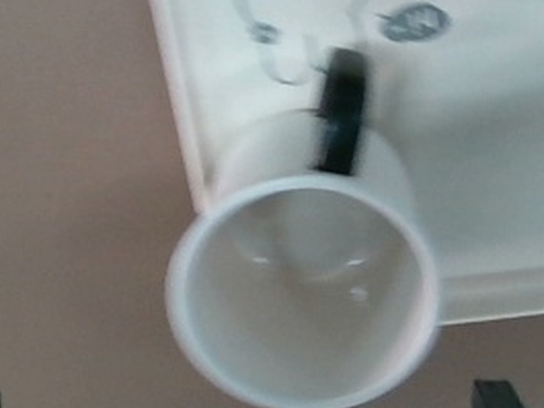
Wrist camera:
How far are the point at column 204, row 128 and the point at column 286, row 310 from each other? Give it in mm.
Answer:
approximately 88 millimeters
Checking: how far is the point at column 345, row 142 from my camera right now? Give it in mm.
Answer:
approximately 277 millimeters
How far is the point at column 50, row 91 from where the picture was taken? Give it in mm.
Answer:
approximately 349 millimeters
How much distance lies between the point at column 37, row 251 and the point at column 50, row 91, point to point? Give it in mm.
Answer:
approximately 80 millimeters
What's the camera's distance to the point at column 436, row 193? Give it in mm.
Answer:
approximately 360 millimeters
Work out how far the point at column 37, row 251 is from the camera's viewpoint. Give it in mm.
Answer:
approximately 384 millimeters
